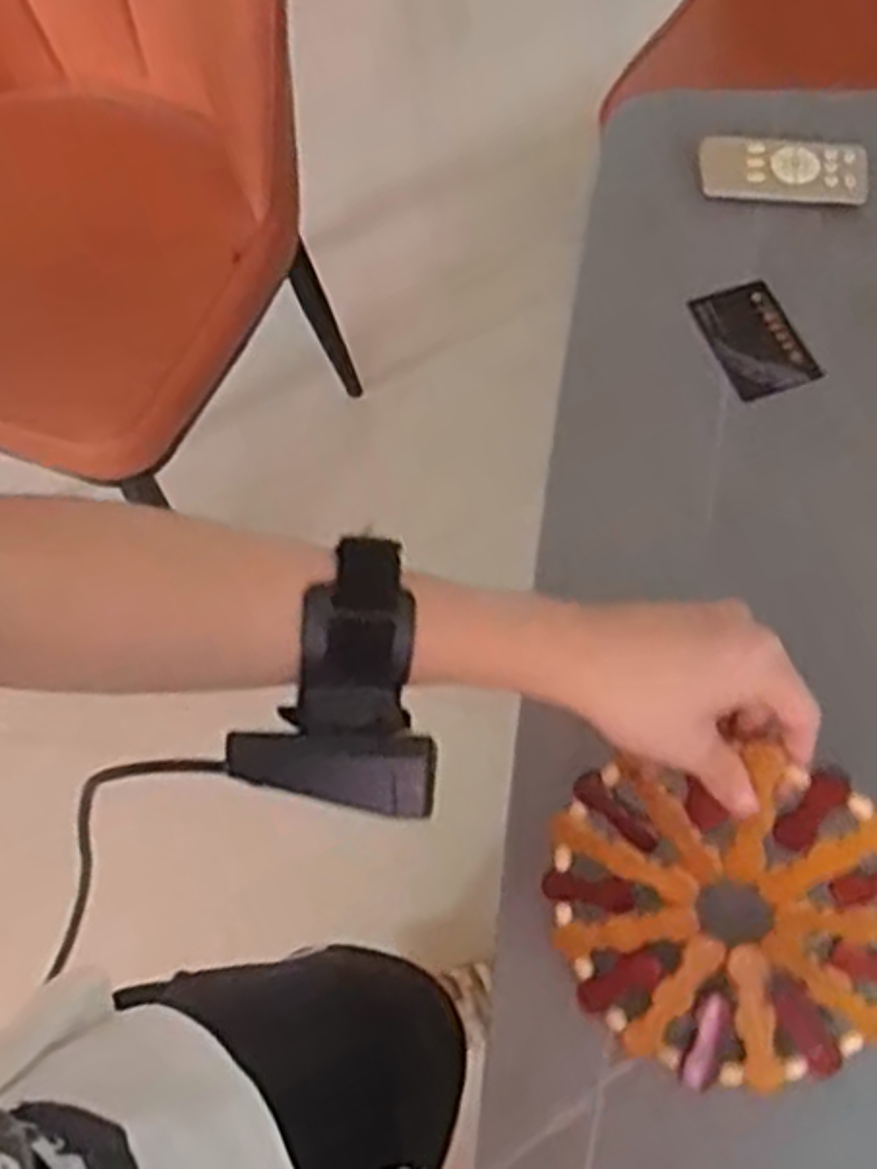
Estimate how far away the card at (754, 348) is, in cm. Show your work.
Edge pixels: (723, 288), (785, 391)
True size across the line of sight: about 7.2 cm
Size in pixels = sqrt((785 - 723)^2 + (391 - 288)^2) = 120 px
Focal length: about 1150 px
Distance = focal length * true size / size in pixels = 1150 * 7.2 / 120 = 69.0 cm
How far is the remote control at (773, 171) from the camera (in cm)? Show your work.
Edge pixels: (696, 167), (869, 176)
True size across the line of sight: about 10.9 cm
Size in pixels = sqrt((869 - 696)^2 + (176 - 167)^2) = 173 px
Distance = focal length * true size / size in pixels = 1150 * 10.9 / 173 = 72.5 cm
